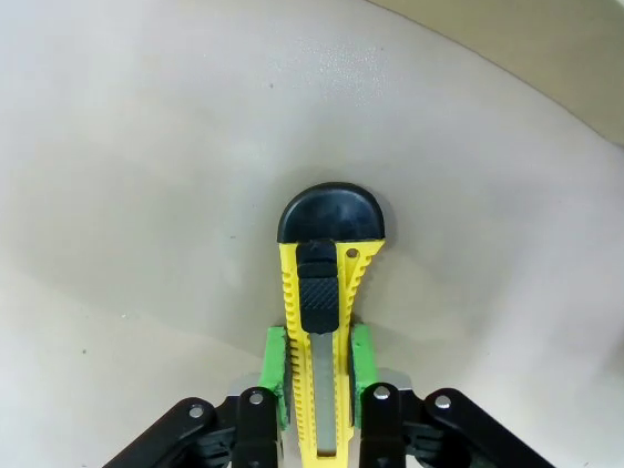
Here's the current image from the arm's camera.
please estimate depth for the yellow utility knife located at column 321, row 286 12.9 centimeters
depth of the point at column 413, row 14 11.5 centimeters
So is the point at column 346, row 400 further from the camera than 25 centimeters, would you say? No
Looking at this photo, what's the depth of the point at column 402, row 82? 13.1 centimeters
